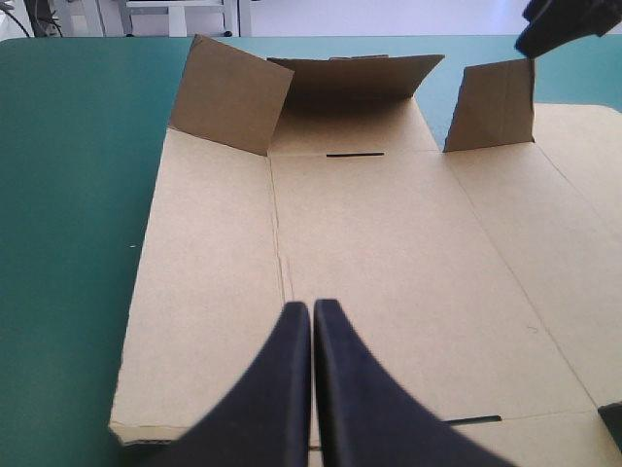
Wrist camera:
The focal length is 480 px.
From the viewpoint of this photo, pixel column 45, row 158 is 0.469 metres away.
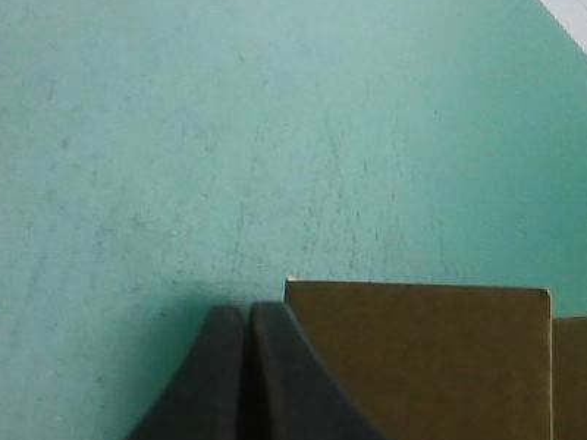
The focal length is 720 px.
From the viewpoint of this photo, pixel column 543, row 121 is 0.603 metres away.
